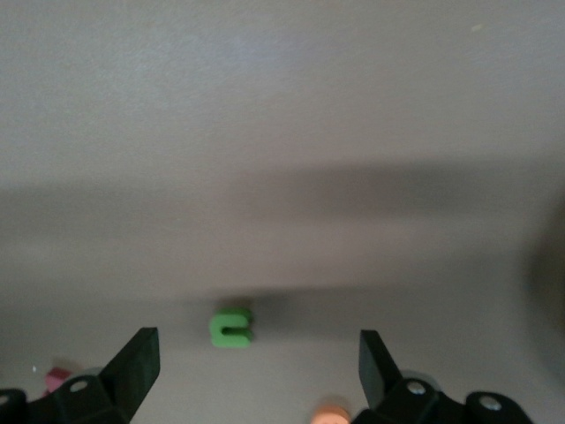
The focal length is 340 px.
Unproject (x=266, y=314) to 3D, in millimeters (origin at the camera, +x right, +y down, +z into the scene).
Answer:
(-12, 64, 216)

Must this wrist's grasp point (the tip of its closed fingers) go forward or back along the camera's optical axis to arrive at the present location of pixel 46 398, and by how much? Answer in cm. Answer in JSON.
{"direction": "back", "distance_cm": 5.9}

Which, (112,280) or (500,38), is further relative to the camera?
(112,280)

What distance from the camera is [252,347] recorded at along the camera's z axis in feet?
0.729

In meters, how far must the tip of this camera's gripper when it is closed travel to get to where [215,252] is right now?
0.065

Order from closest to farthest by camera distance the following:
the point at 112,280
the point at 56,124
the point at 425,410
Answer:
the point at 425,410, the point at 56,124, the point at 112,280

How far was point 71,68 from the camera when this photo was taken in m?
0.187

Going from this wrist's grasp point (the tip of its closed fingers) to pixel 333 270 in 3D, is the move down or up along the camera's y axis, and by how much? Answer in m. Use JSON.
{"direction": "up", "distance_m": 0.025}

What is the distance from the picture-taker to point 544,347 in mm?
208

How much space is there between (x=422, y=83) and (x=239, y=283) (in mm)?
153

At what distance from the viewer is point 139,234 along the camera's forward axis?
0.683 feet

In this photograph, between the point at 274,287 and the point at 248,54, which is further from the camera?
the point at 274,287

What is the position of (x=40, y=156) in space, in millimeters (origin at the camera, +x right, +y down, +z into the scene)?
(-145, -34, 200)

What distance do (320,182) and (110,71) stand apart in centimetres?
13.1

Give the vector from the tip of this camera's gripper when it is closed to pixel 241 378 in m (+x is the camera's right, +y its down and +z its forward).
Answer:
(-0.018, 0.051, 0.065)

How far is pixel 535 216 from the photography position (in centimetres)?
19.0

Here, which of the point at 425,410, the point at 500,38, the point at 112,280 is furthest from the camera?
the point at 112,280

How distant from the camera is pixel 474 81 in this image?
0.575 feet

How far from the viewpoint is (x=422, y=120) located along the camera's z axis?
0.596 ft

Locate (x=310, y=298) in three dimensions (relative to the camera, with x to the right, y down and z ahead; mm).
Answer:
(16, 52, 211)

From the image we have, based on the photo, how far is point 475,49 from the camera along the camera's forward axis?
0.563ft

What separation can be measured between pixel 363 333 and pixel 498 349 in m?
0.127

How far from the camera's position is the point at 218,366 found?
0.746 feet

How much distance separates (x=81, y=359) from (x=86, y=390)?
0.159 m

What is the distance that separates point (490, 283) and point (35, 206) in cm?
27.9

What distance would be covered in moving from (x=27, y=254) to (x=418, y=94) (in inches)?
9.99

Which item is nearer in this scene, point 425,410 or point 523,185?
point 425,410
